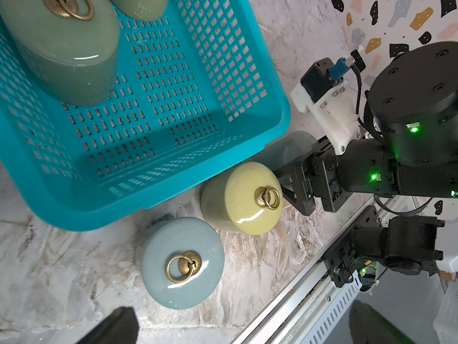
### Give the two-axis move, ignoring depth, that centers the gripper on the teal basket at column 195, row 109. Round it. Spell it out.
Left seven centimetres, up four centimetres.

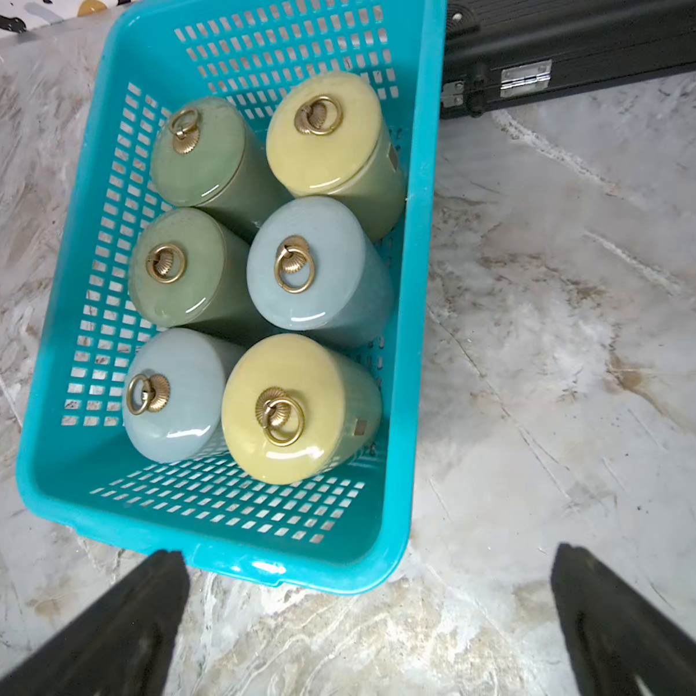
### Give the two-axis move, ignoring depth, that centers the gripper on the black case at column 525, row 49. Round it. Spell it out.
Right ten centimetres, up fourteen centimetres.

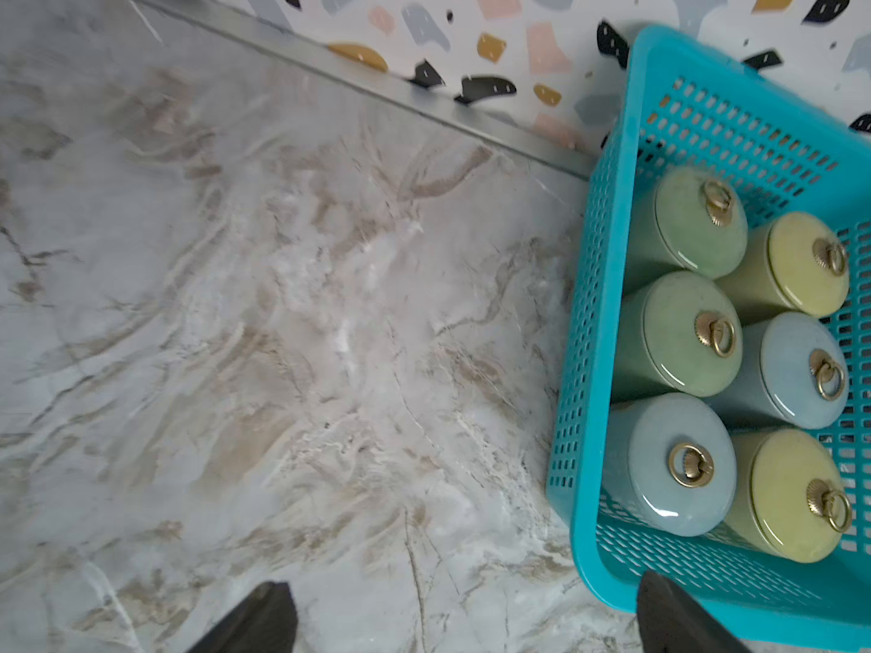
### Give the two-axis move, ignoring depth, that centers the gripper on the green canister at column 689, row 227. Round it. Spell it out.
Right fifteen centimetres, up four centimetres.

